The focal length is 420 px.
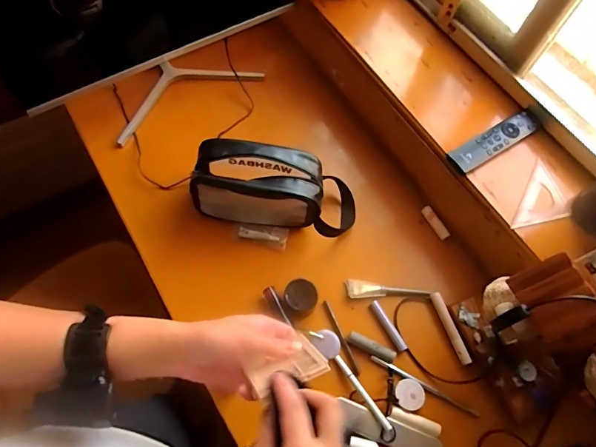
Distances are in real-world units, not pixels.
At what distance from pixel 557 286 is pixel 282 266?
0.386 meters

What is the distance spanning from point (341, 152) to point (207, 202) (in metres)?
0.319

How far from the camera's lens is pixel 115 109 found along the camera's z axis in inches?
32.40

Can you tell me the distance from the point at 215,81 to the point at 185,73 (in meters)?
0.061

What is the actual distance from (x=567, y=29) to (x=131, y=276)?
39.48 inches

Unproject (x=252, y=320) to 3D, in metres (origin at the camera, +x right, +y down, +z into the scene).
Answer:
(-0.047, 0.099, 0.429)

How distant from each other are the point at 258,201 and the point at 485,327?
0.400m

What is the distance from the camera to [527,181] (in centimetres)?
67.2

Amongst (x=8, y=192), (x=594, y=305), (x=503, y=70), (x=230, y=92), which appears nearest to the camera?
(x=594, y=305)

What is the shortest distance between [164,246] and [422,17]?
64.5 centimetres

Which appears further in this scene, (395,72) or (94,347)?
(395,72)

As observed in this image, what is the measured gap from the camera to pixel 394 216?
0.796 meters

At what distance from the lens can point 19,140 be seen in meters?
1.121

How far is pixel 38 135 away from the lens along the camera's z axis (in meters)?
1.136

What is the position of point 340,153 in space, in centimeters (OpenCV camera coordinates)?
(8.7, -14.4, 87.2)

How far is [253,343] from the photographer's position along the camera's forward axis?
0.403 meters

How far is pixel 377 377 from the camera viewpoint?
650 millimetres

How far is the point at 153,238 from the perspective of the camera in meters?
0.707

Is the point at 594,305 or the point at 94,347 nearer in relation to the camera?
the point at 94,347

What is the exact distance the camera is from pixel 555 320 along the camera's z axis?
0.488 metres

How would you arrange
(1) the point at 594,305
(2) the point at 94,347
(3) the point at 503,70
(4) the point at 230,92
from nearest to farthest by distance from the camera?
(2) the point at 94,347, (1) the point at 594,305, (3) the point at 503,70, (4) the point at 230,92

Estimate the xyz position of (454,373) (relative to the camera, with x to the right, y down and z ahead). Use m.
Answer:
(0.236, 0.228, 0.649)

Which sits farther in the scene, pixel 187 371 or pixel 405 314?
pixel 405 314
